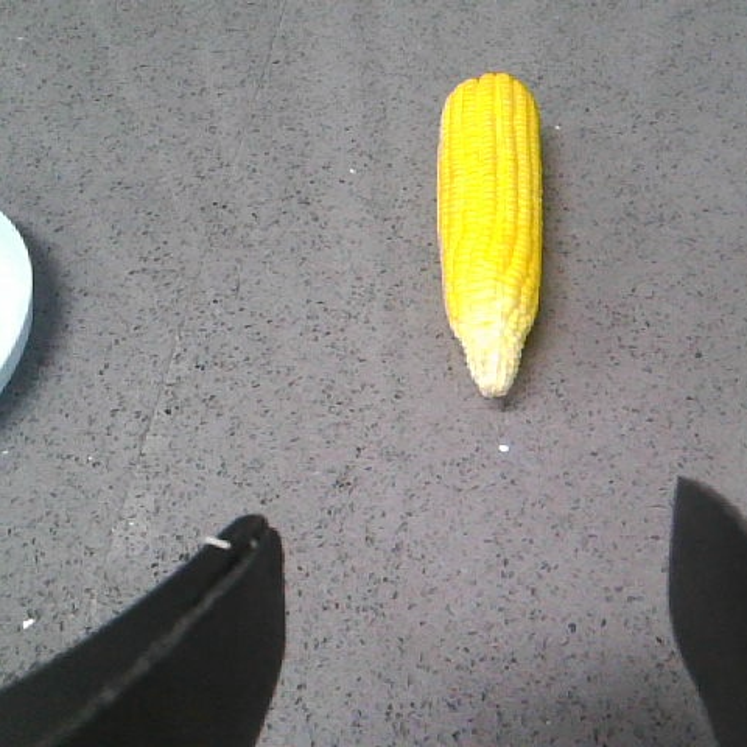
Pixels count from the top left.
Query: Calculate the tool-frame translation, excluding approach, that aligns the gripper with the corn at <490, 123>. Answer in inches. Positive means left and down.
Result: (-0.3, -1.8)
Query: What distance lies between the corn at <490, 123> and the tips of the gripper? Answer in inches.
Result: 11.5
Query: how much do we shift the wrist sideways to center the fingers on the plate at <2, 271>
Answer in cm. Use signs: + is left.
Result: 21.8
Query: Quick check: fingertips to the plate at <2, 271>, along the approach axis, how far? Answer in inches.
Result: 9.7
